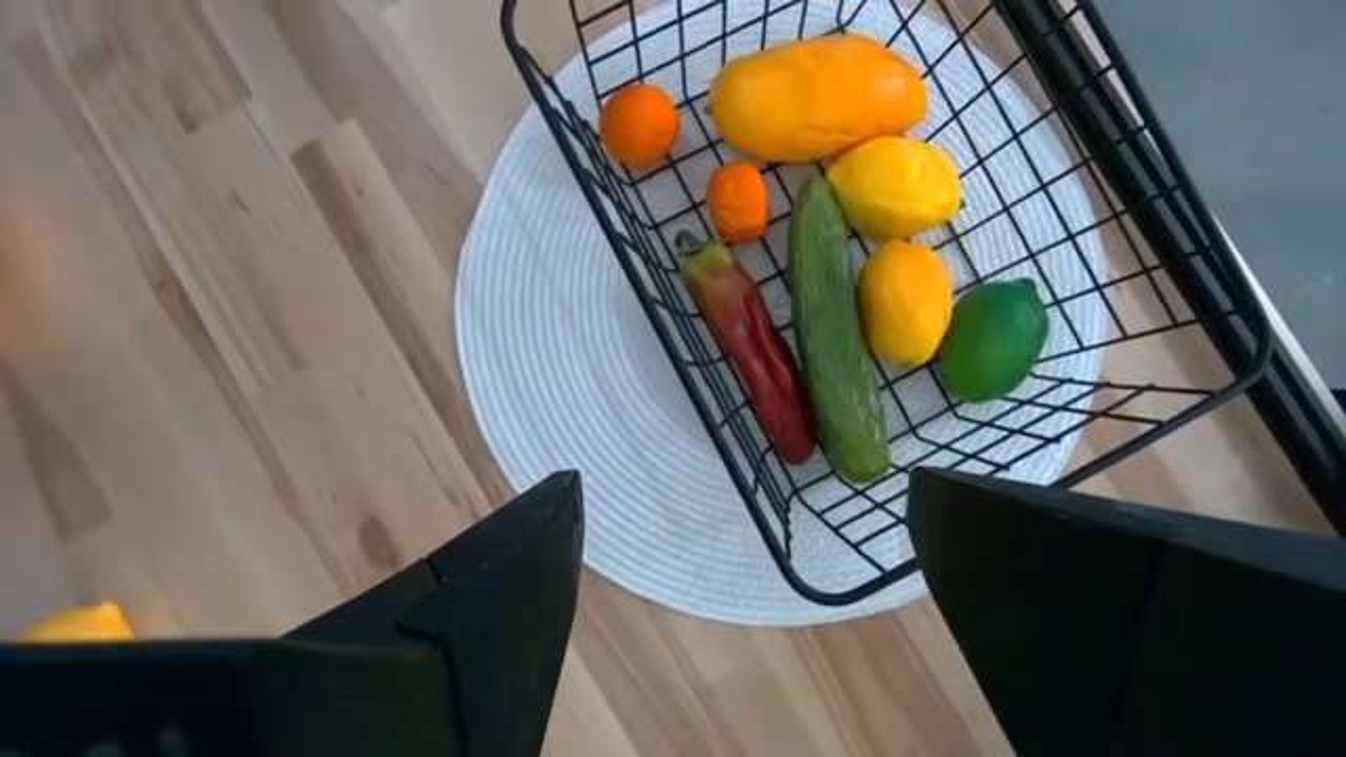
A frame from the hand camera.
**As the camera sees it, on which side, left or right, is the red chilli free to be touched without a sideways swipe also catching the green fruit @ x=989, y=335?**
left

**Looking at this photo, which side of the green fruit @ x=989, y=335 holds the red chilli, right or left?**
left

